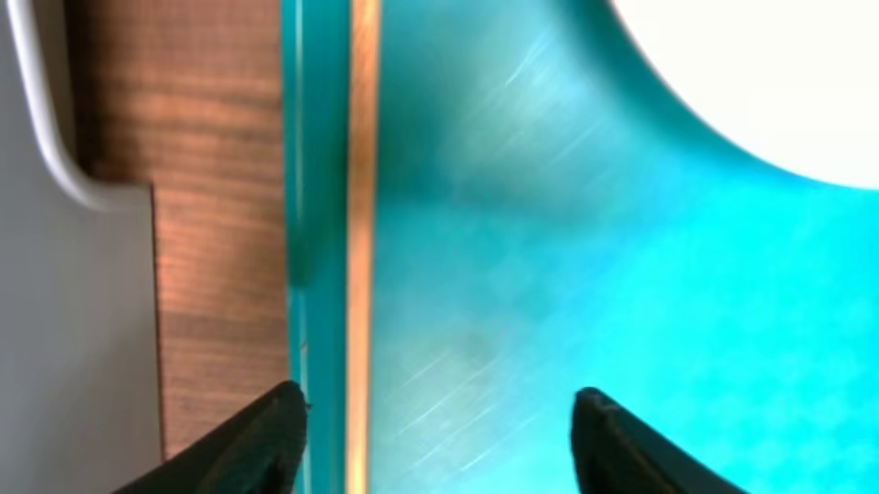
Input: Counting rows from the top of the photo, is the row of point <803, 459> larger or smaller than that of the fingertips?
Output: larger
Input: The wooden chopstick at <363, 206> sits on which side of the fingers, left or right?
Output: left
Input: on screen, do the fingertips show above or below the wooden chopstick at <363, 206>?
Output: below
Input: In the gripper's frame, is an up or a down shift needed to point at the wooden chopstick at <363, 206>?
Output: up
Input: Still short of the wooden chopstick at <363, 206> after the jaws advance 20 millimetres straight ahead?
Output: yes
